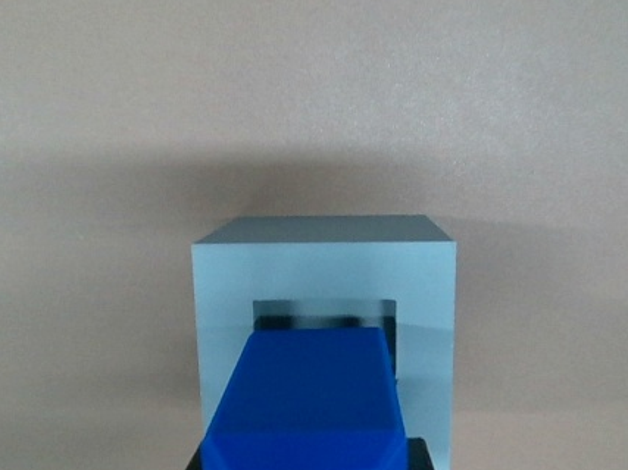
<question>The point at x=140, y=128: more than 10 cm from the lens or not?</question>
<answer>yep</answer>
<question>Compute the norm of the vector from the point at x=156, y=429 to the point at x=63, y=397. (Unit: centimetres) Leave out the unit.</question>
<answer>4.9</answer>
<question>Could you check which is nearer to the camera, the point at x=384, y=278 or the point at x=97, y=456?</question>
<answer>point at x=384, y=278</answer>
